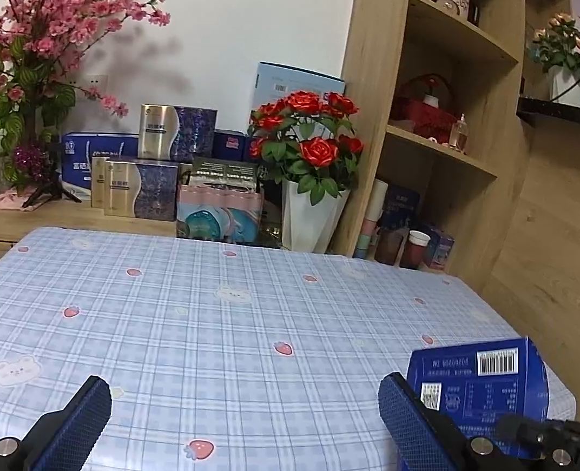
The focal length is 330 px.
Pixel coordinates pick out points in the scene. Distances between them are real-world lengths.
pixel (106, 206) to pixel (38, 113) dist = 476 millimeters.
depth of pixel (370, 218) = 878 millimeters.
distance camera to pixel (38, 113) = 852 millimeters.
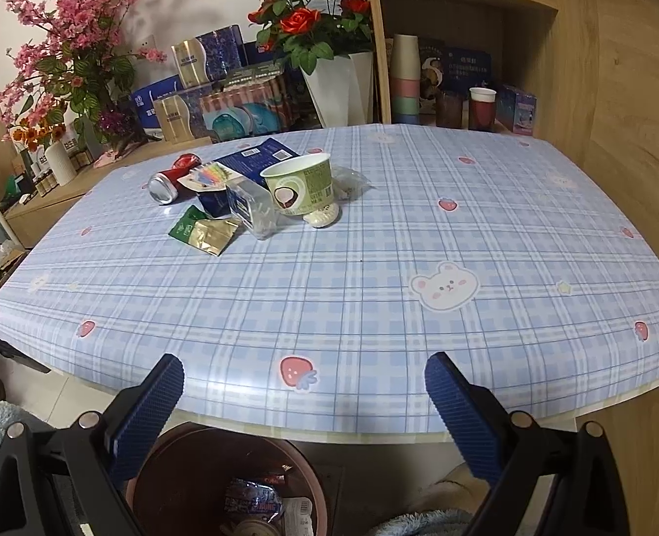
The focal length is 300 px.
pixel (434, 412) to pixel (398, 434) dist = 30 millimeters.
depth of pixel (421, 228) = 329 millimeters.
distance camera to pixel (210, 240) = 334 millimeters.
